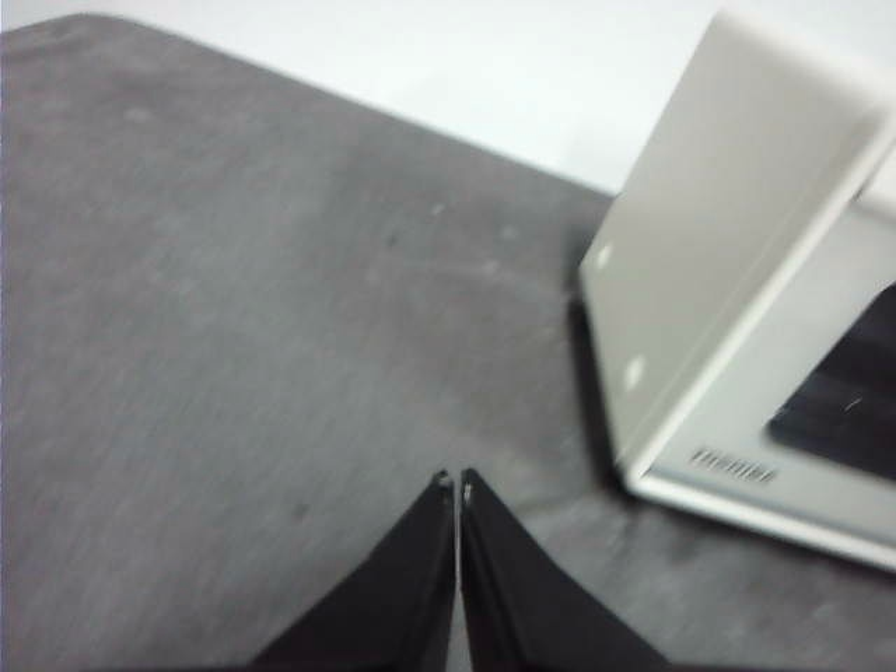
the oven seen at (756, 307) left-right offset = right: 0.11 m
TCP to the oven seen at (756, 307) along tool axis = 0.12 m
